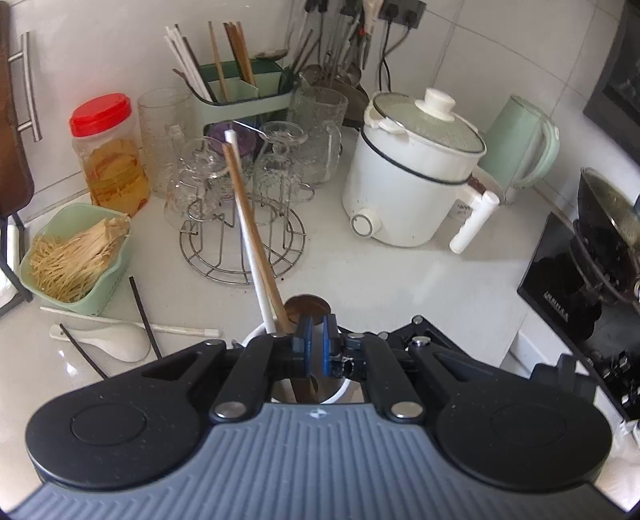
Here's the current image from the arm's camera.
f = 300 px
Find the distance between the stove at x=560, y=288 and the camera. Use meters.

0.448 m.

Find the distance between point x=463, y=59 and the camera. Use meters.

0.733 m.

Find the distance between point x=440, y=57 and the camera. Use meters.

0.766 m.

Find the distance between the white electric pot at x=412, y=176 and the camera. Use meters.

0.341 m.

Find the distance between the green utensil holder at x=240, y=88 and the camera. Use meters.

0.394 m.

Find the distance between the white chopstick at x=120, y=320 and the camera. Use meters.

0.276 m.

